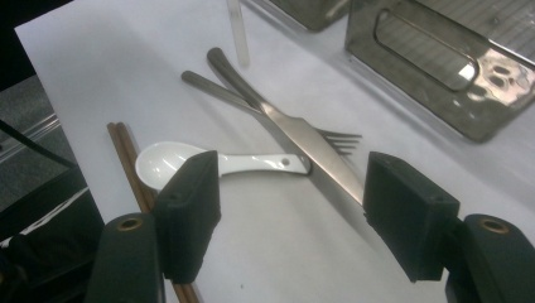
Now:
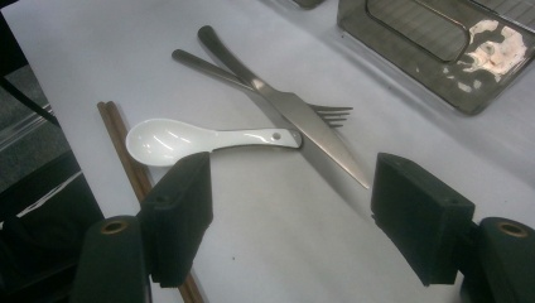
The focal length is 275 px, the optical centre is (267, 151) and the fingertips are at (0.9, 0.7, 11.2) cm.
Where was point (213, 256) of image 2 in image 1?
[220, 283]
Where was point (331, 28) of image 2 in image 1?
[338, 52]
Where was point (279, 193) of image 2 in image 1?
[288, 220]
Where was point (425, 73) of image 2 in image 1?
[433, 100]
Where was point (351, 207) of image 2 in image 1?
[360, 235]
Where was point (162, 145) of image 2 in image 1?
[171, 169]
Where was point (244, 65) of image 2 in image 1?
[253, 88]
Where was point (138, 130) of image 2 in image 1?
[148, 154]
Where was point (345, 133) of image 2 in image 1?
[354, 160]
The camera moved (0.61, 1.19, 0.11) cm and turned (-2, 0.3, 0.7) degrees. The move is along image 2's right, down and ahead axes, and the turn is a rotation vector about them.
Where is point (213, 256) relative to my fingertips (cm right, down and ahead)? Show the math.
Same point in image 1: (220, 283)
Lens distortion: small
Without the rotation = (220, 283) rotated by (2, -0.3, -0.7) degrees = (221, 272)
Disparity in y = 272 - 256 = 16 px
Pixels from centre = 272 - 151 = 121 px
Depth = (focal length * move down - pixels from centre * move ahead) / disparity = (275 * 1.19 - 121 * 0.11) / 16 = (327.25 - 13.31) / 16 = 313.94 / 16 = 19.6 cm
Right of the camera = (x - centre x) * depth / focal length = (213 - 267) * 19.6 / 275 = -3.8 cm
Down from the camera = (y - centre y) * depth / focal length = (256 - 151) * 19.6 / 275 = 7.5 cm
From the fingertips = (right, down, depth) - fingertips = (-3.8, 7.5, 19.6) - (0.9, 0.7, 11.2) = (-4.7, 6.8, 8.4) cm
Is that point where the fingertips would close? no
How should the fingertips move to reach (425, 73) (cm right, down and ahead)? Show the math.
Same point in image 1: (433, 100)
Lens distortion: small
Without the rotation = (433, 100) rotated by (2, -0.3, -0.7) degrees = (432, 88)
Disparity in y = 88 - 73 = 15 px
Pixels from centre = 88 - 151 = -63 px
Depth = (focal length * move down - pixels from centre * move ahead) / disparity = (275 * 1.19 - (-63) * 0.11) / 15 = (327.25 - (-6.93)) / 15 = 334.18 / 15 = 22.3 cm
Right of the camera ≈ 13.0 cm
Down from the camera ≈ -6.4 cm
From the fingertips = (right, down, depth) - fingertips = (13.0, -6.4, 22.3) - (0.9, 0.7, 11.2) = (12.1, -7.1, 11.1) cm
Is that point where the fingertips would close? no
